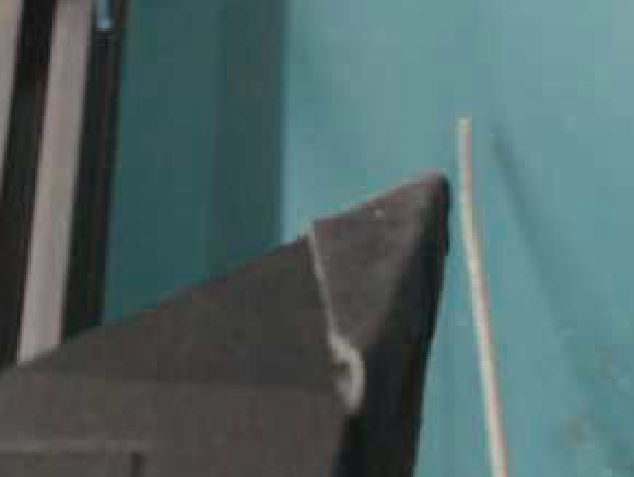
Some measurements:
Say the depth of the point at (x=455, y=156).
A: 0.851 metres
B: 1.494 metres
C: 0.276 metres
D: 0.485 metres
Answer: C
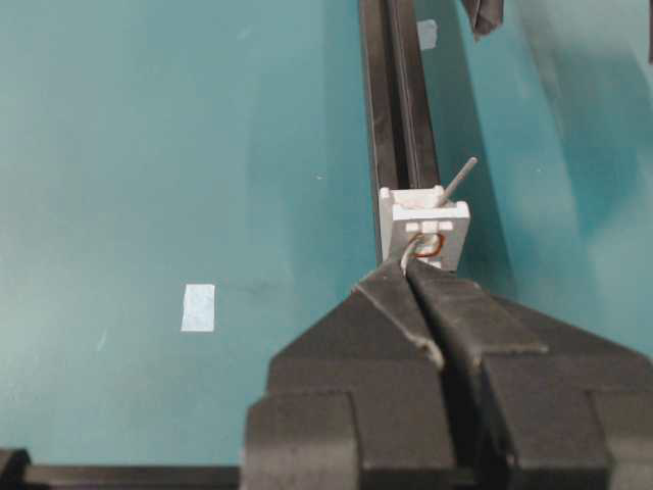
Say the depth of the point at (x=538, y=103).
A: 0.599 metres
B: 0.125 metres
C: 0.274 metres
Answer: C
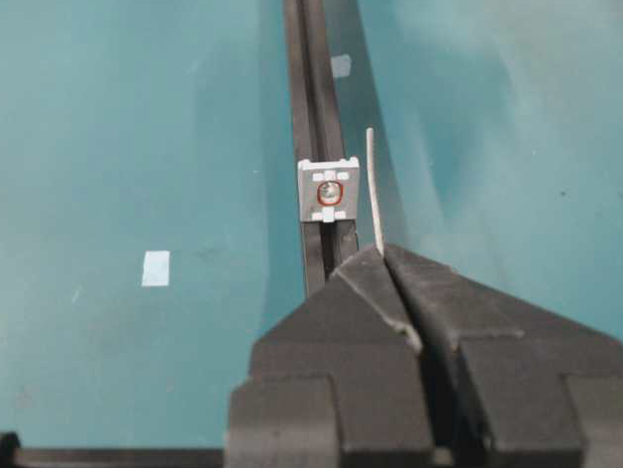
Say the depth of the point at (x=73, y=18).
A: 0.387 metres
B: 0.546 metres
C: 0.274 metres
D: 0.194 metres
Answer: A
